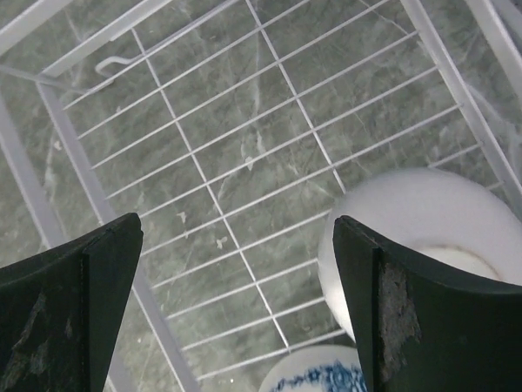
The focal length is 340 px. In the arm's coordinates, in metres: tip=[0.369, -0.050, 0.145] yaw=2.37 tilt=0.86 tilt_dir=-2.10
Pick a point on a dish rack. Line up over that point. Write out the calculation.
Dish rack: at (9, 139)
Where the gripper would land: (291, 192)
Offset right in the picture ≈ -0.163 m
Offset up in the picture ≈ 0.038 m
Picture right, in the arm's axes = (cos(yaw), sin(yaw)) = (cos(2.37), sin(2.37)) = (-0.717, 0.697)
Picture up, in the arm's axes = (-sin(yaw), cos(yaw)) = (-0.697, -0.717)
Move = offset right · picture right + offset up · picture up = -0.163 · (-0.717, 0.697) + 0.038 · (-0.697, -0.717) = (0.090, -0.141) m
Goal = tip + move = (0.369, -0.050) + (0.090, -0.141) = (0.459, -0.191) m
Distance to move = √(0.090² + (-0.141)²) = 0.167 m
Lined up already (within 0.02 m)? 0.167 ≥ 0.02, so no
